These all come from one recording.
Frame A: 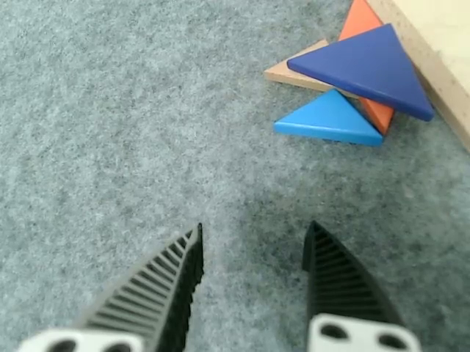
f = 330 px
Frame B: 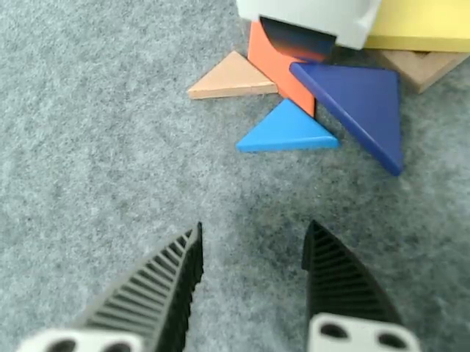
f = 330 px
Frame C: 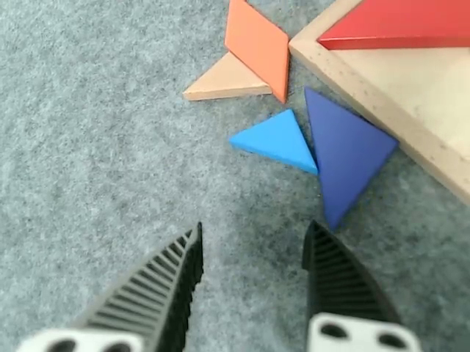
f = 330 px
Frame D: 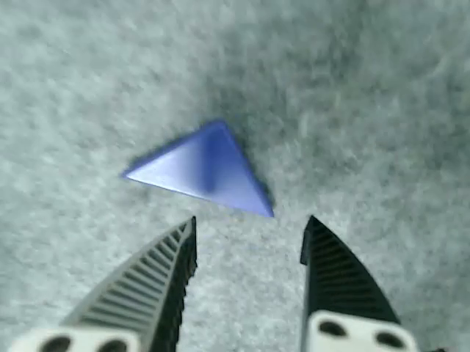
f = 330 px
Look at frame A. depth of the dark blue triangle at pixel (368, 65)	13.4 centimetres
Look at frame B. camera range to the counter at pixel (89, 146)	18.2 centimetres
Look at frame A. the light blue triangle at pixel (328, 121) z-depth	13.9 centimetres
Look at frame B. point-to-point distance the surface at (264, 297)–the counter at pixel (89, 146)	12.0 centimetres
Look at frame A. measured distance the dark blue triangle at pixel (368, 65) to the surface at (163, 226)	11.4 centimetres
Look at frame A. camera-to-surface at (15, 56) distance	22.4 centimetres
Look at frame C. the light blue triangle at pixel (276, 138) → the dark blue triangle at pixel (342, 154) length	2.8 centimetres
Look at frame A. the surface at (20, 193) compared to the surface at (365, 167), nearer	The surface at (365, 167)
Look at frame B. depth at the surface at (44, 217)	17.9 centimetres
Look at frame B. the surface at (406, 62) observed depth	13.5 centimetres
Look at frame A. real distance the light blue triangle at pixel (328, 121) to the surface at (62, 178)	14.4 centimetres
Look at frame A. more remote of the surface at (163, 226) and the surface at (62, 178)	The surface at (62, 178)
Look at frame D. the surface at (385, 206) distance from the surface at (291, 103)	6.7 centimetres
